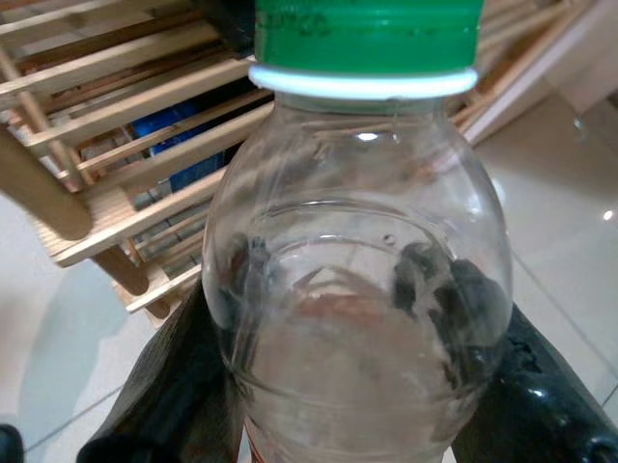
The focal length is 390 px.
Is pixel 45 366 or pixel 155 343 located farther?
pixel 45 366

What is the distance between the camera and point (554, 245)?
32.88 inches

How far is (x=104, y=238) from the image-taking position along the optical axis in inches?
9.46

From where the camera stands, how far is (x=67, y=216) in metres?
0.22

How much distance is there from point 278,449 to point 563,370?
0.05 meters

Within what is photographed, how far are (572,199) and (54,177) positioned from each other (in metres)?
1.00

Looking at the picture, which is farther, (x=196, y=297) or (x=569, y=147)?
(x=569, y=147)

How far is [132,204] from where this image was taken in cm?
25.2

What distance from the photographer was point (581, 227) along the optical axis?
86.6 centimetres

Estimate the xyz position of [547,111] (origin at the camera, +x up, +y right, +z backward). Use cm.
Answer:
(29.0, 58.5, -96.4)

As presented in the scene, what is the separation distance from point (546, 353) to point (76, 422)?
27.96 inches

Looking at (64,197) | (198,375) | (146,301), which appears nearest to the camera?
(198,375)

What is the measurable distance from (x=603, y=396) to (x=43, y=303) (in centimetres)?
99.6

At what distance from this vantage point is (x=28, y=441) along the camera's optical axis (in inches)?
22.48

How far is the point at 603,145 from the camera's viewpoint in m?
0.96

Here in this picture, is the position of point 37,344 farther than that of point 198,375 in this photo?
Yes

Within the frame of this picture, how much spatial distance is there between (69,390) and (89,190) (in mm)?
506

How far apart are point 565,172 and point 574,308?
32.6 centimetres

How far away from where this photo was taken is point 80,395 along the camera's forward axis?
1.963 ft

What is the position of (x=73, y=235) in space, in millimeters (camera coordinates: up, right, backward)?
(-5, -142, -231)

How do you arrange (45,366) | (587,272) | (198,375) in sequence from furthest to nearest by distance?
(587,272)
(45,366)
(198,375)

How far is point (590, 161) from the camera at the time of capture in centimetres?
93.5

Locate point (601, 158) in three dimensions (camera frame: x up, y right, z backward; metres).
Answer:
(0.169, 0.705, -0.946)
